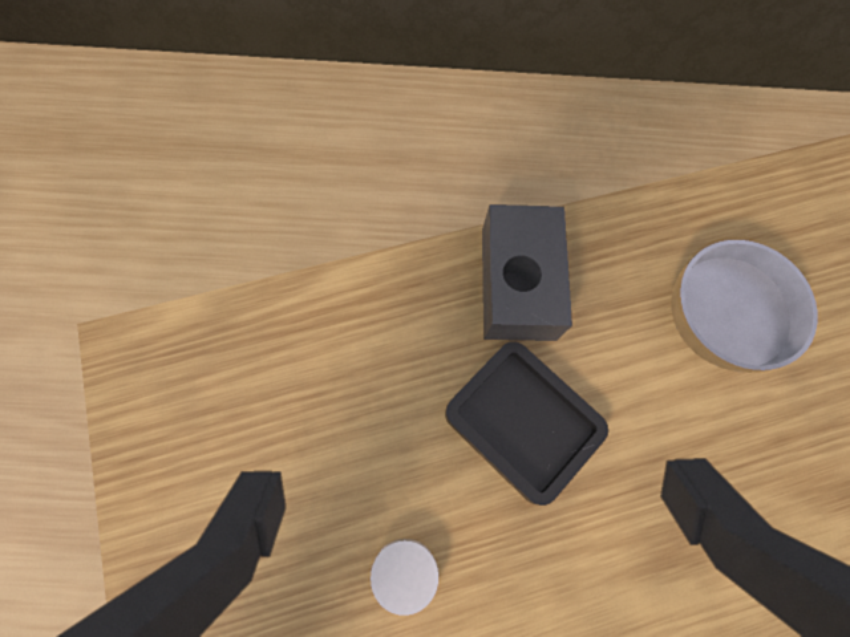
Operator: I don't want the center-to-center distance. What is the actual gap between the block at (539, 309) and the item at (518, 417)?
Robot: Around 0.2 inches.
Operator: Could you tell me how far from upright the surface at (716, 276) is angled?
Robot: Around 90°.
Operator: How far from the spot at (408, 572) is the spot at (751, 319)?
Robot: Around 11.7 inches.
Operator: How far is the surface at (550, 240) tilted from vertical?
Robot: Around 90°.
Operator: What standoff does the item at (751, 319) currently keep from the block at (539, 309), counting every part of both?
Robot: Around 3.2 inches.
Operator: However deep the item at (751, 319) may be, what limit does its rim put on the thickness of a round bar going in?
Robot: Around 3.5 inches.
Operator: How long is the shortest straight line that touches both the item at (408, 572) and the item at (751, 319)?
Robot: Around 8.9 inches.
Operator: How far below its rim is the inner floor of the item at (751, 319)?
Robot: Around 0.8 inches.
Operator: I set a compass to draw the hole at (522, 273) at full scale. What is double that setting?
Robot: Around 1.0 inches.
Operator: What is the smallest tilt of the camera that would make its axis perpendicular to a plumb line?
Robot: Around 73°.
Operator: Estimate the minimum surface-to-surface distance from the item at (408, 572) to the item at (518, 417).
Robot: Around 2.6 inches.
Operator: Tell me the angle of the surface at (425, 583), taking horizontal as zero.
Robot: Around 0°.
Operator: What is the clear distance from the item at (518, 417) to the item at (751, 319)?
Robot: Around 3.3 inches.
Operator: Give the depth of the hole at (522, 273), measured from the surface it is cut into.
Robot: Around 1.2 inches.
